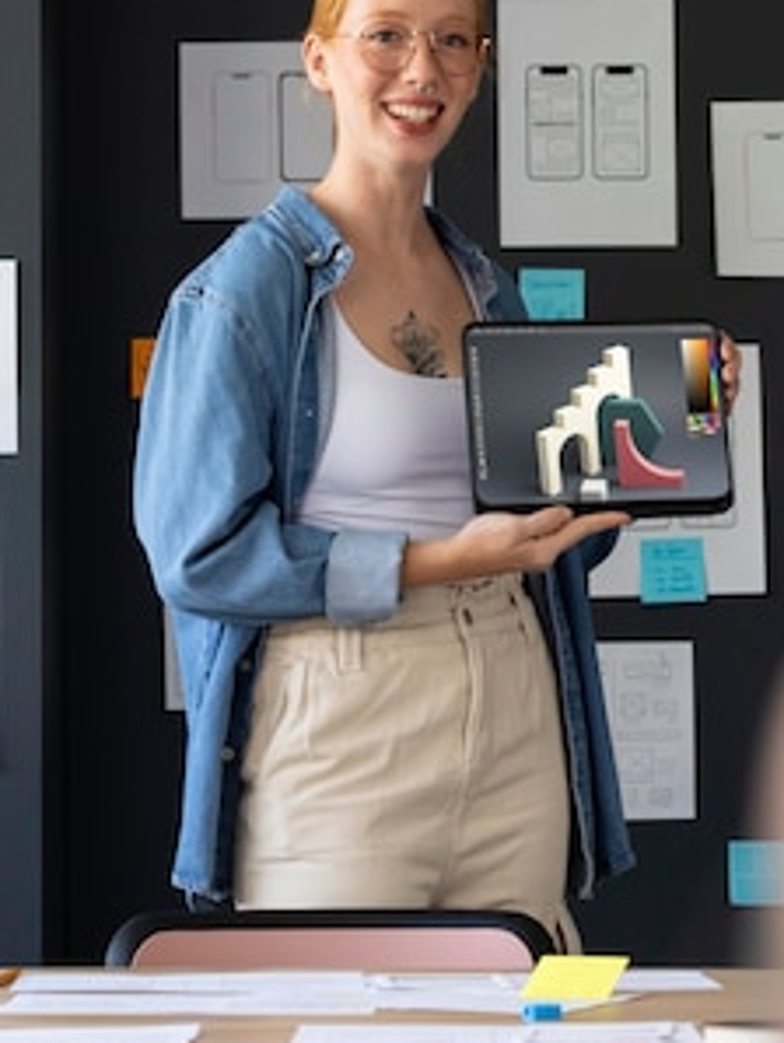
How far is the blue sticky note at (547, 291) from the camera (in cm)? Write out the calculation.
Edges: (518, 291), (586, 291)
Real size: about 11.4 cm
Size in pixels = 586 - 518 = 68 px
Focal length: about 2870 px
Distance from the camera = focal length * real size / size in pixels = 2870 * 11.4 / 68 = 481.1 cm
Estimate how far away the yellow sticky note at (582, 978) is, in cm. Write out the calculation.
Edges: (527, 978), (622, 978)
Real size: about 8.1 cm
Size in pixels = 622 - 527 = 95 px
Distance from the camera = focal length * real size / size in pixels = 2870 * 8.1 / 95 = 244.7 cm
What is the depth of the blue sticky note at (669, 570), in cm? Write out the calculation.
Edges: (639, 570), (706, 570)
Real size: about 11.5 cm
Size in pixels = 706 - 639 = 67 px
Distance from the camera = focal length * real size / size in pixels = 2870 * 11.5 / 67 = 492.6 cm
